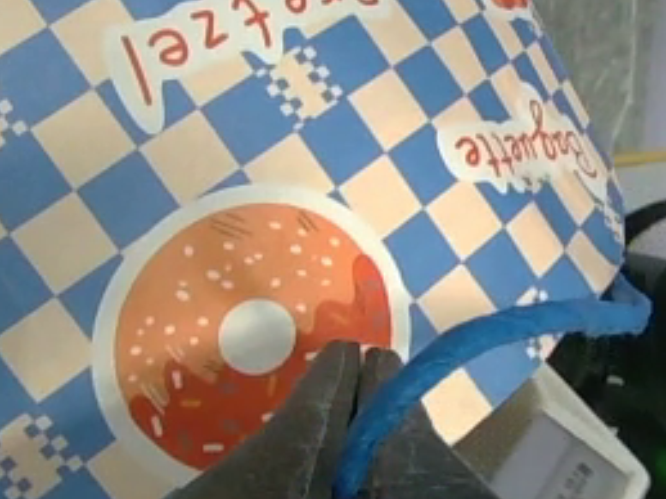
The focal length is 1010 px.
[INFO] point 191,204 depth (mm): 163
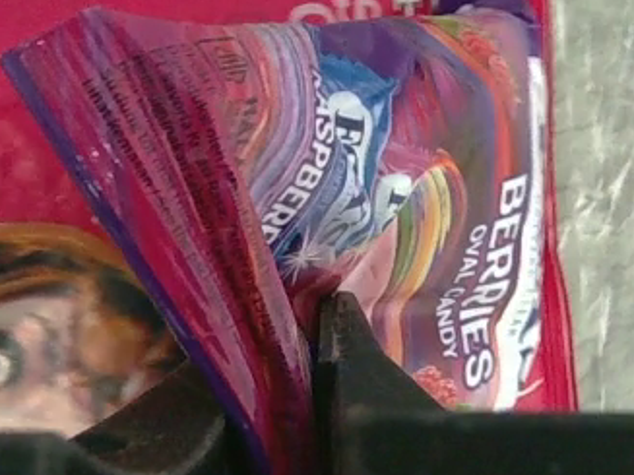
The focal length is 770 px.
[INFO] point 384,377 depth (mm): 97
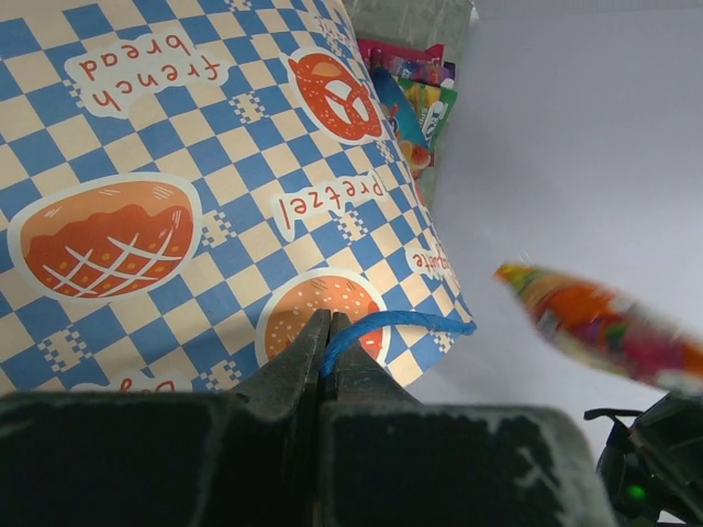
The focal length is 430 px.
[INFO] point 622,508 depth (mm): 419
